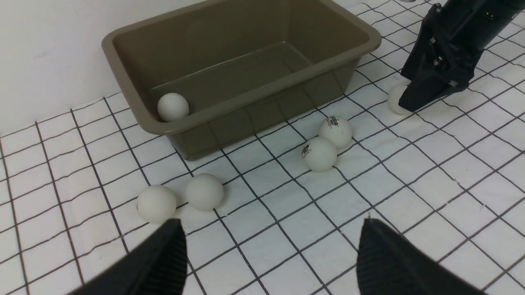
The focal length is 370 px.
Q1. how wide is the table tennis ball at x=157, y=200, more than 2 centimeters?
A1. yes

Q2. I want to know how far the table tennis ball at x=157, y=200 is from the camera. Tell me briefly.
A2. The camera is 37.6 centimeters from the table tennis ball at x=157, y=200.

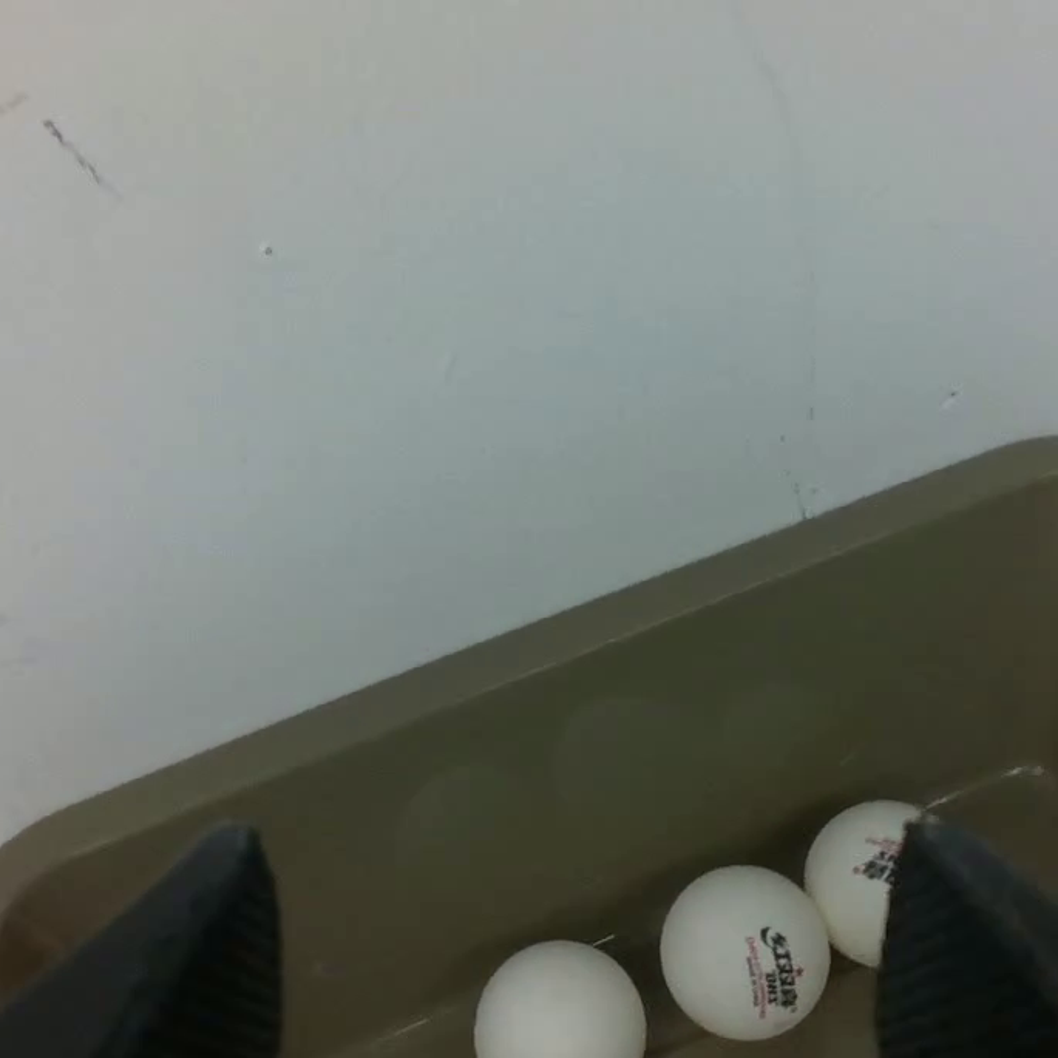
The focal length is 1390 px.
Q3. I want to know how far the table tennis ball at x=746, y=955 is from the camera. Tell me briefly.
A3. The camera is 31.0 centimeters from the table tennis ball at x=746, y=955.

